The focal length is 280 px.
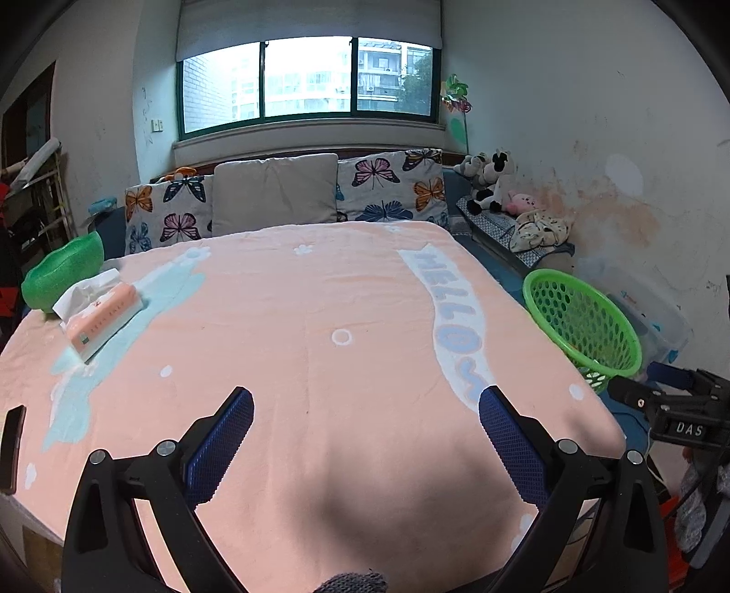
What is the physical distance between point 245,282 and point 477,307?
0.371m

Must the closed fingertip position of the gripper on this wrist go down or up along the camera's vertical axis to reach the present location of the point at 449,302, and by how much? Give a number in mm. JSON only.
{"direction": "up", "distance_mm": 47}

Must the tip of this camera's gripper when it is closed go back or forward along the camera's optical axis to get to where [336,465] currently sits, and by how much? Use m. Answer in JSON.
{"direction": "forward", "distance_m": 0.076}

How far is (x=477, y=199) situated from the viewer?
1.334 m

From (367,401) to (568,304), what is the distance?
0.491 meters

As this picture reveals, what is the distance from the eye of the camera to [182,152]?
4.875 ft

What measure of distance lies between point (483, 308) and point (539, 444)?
347 millimetres

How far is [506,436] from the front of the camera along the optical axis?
83mm

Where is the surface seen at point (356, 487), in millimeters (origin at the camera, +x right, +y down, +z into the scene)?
(-6, 140, 191)

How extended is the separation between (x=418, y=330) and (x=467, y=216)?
1.246 m

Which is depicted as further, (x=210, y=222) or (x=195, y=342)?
(x=210, y=222)

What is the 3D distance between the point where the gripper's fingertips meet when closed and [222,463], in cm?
7.4

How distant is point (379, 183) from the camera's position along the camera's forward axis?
118.5 cm

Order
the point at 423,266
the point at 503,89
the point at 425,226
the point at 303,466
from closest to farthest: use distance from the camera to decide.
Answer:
1. the point at 303,466
2. the point at 423,266
3. the point at 425,226
4. the point at 503,89

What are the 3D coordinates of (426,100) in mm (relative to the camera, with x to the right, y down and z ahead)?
(501, -1682, 1750)

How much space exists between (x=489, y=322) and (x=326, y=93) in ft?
6.917

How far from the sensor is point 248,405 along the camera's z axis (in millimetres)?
104

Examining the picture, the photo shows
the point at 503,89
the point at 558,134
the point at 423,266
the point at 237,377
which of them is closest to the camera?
the point at 237,377

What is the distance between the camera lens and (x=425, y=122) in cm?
180.6

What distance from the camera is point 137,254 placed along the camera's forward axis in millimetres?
556

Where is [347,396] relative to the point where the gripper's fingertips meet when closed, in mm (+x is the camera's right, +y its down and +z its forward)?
(-16, 49, 135)

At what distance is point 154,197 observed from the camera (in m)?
0.953

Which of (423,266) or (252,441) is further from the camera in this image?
(423,266)

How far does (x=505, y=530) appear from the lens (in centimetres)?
15.0

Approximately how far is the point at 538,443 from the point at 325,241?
545mm

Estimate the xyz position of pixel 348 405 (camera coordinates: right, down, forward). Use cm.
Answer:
(-1.5, 9.1, 25.7)

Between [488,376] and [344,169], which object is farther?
[344,169]
